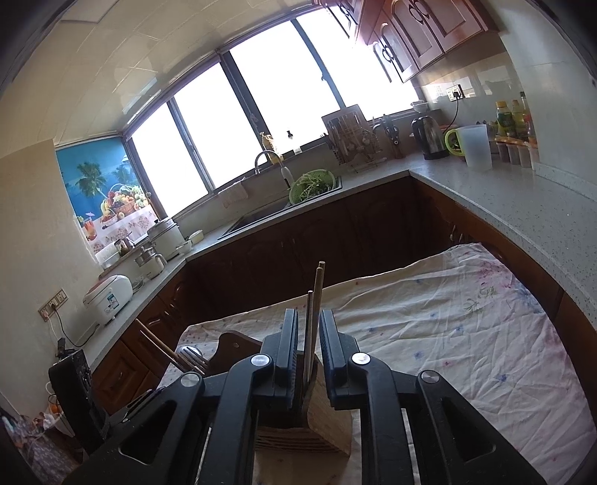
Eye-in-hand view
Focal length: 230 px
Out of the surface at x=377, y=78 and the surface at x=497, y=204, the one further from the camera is the surface at x=377, y=78.
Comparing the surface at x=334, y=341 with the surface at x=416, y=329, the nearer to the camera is the surface at x=334, y=341.
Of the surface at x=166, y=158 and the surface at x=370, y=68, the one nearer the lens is the surface at x=370, y=68.
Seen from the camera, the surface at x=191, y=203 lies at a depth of 200 cm.
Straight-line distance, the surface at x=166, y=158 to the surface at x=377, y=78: 200 cm.
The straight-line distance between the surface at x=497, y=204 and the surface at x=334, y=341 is 56 cm.
